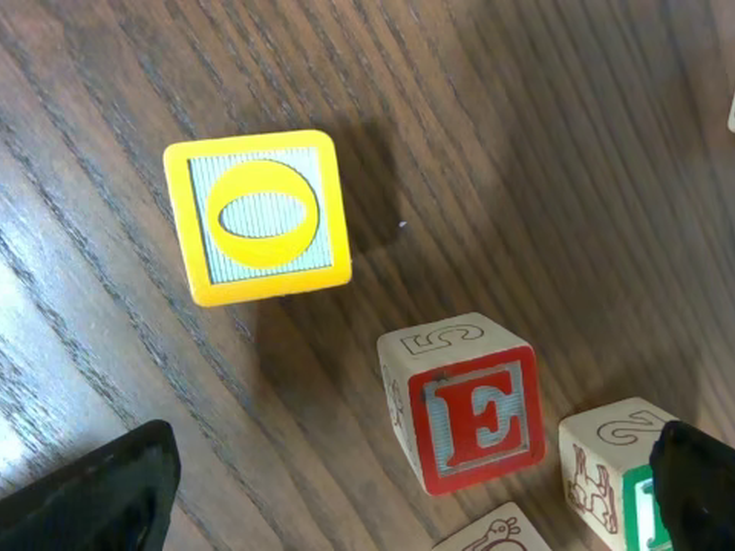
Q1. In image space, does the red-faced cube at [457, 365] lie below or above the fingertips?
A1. Above

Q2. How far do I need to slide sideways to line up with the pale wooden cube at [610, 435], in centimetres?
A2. Right: 5.7 centimetres

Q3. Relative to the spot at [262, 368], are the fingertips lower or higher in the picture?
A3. Lower

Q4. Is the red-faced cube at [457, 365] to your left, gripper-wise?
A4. No

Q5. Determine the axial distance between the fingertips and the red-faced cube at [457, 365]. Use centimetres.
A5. 1.6 centimetres

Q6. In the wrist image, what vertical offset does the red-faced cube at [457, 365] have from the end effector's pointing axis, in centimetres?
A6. Up: 0.8 centimetres

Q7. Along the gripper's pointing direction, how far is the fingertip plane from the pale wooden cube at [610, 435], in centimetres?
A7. 3.5 centimetres

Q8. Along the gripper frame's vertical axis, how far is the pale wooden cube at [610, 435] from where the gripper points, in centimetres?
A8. Down: 2.9 centimetres

